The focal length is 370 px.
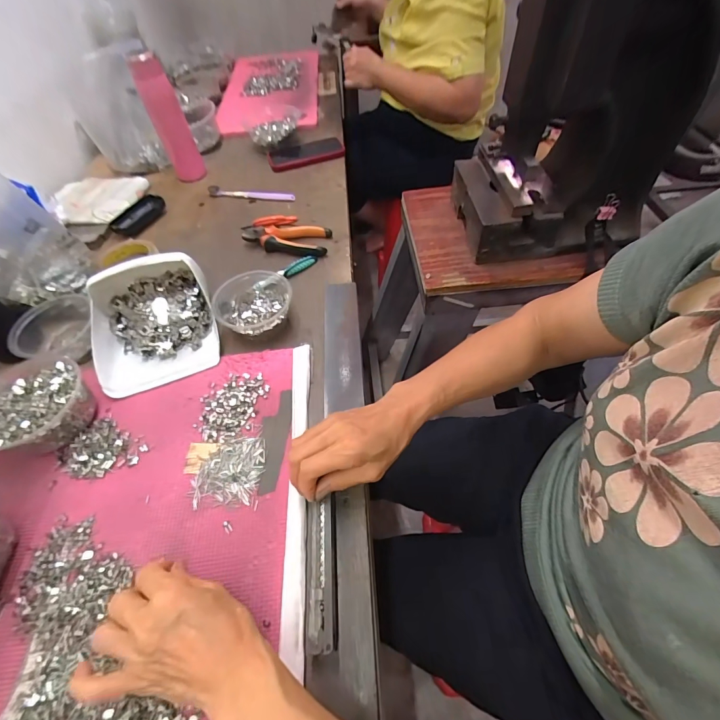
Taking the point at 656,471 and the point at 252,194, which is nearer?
the point at 656,471

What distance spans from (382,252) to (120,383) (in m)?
1.171

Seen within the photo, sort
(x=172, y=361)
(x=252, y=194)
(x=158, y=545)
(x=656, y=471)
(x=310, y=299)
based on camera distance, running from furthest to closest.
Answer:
(x=252, y=194) → (x=310, y=299) → (x=172, y=361) → (x=158, y=545) → (x=656, y=471)

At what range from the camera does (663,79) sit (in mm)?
451

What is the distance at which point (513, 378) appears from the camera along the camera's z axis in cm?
41.1

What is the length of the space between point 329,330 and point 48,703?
0.432 metres

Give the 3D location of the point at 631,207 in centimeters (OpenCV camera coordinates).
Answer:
(43.5, -24.5, 57.4)

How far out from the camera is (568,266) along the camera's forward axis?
0.609m

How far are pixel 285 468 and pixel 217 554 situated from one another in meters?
0.099

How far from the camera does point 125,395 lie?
0.470 meters

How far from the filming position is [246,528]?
0.370m

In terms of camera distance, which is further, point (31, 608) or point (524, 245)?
point (524, 245)

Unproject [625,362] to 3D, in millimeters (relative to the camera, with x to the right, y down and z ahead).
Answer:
(228, 2, 311)

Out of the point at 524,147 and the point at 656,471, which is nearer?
the point at 656,471

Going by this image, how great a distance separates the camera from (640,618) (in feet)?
0.797

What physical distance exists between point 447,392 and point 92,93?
88.4 cm

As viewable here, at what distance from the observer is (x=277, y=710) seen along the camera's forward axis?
245 mm

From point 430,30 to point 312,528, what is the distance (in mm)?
1059

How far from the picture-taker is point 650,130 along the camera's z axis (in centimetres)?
49.8

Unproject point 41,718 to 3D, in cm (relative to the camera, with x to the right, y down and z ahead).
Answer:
(-24.9, 28.0, 29.7)

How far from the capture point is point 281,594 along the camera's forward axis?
33.7 centimetres

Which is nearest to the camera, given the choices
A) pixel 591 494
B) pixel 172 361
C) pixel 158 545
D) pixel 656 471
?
pixel 656 471

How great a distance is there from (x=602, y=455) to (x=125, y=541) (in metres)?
0.452
